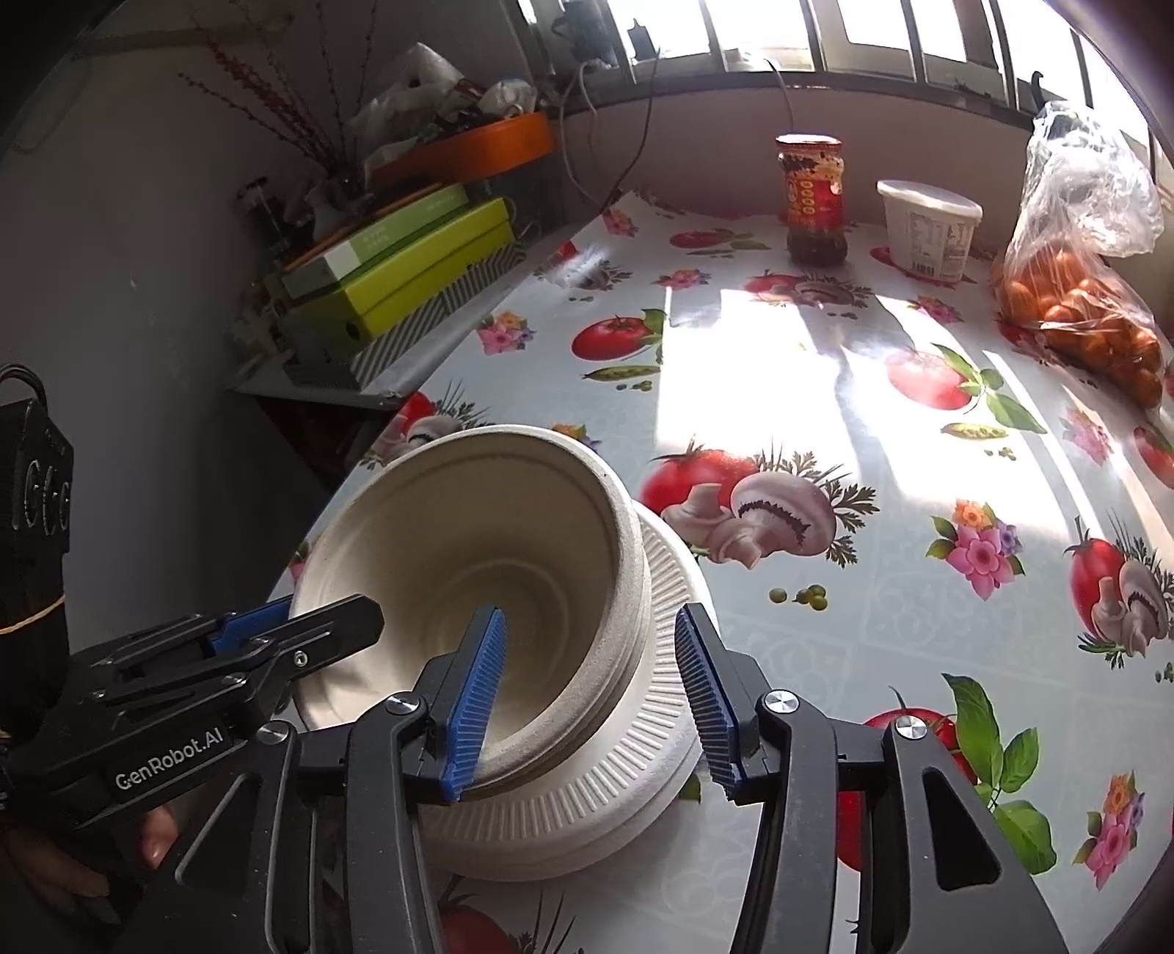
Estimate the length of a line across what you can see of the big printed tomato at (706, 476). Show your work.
True size ≈ 6.1 cm
Endpoints: (644, 483), (757, 472)
Apparent size = sqrt((757 - 644)^2 + (483 - 472)^2) = 114 px
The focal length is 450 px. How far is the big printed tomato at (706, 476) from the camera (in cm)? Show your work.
Depth = focal length * true size / apparent size = 450 * 6.1 / 114 = 24.1 cm
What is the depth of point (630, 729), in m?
0.137
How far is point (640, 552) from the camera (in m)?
0.119
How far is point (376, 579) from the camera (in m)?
0.172
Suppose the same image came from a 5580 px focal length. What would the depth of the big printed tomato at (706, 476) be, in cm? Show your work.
Depth = focal length * true size / apparent size = 5580 * 6.1 / 114 = 298.6 cm
